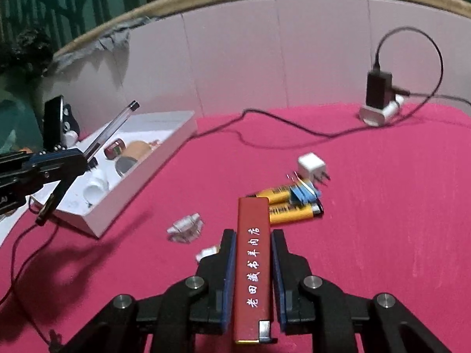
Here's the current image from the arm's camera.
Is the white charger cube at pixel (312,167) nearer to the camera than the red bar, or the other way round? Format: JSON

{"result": "red bar"}

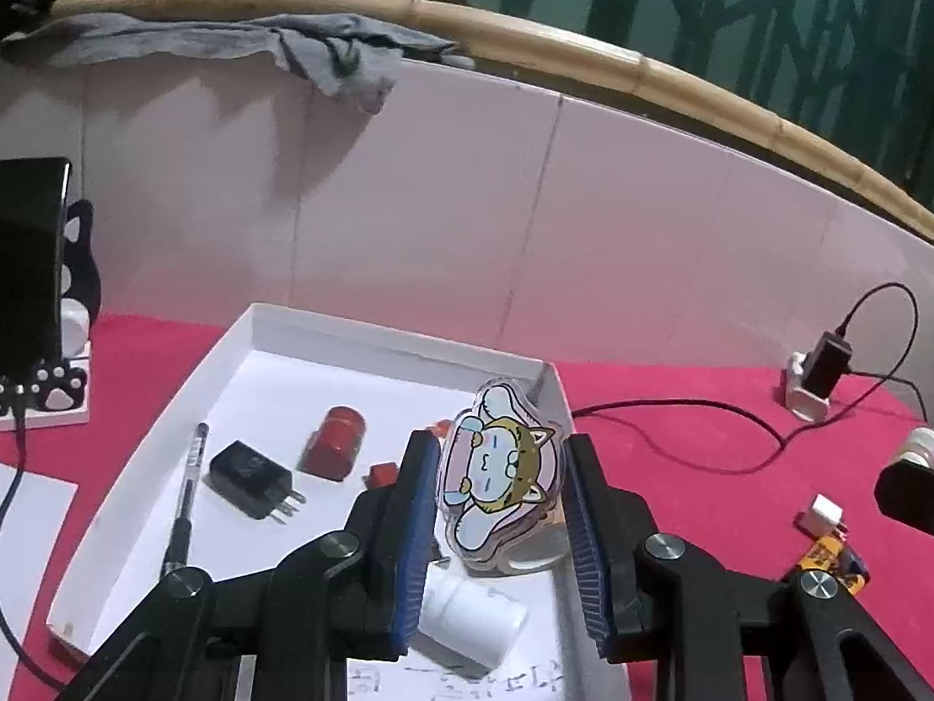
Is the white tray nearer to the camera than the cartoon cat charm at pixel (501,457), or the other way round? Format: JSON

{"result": "cartoon cat charm"}

